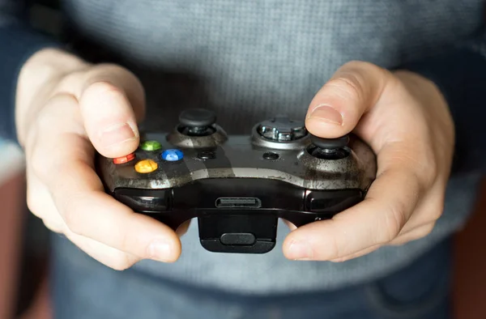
**Question:** What is the depth value of pixel (344, 48) in inches? Reply in plain English.
**Answer:** It's about 23.9 in away.

**Question:** Could you tell me how far apart the right analog stick at (329, 147) and the black game controller at (240, 179) really are in inches? Reply in plain English.
**Answer:** I get 2.1 in.

**Question:** Could you tell me how far apart pixel (261, 103) and pixel (151, 193) really are in inches? Reply in plain English.
**Answer:** roughly 6.5 in

**Question:** If I'm looking through this camera, how far away is the right analog stick at (329, 147) in inches? Reply in plain English.
**Answer:** Approximately 19.8 in.

**Question:** Assess if the black game controller at (240, 179) is at a larger distance from the camera than pixel (261, 103). (Y/N)
**Answer:** N

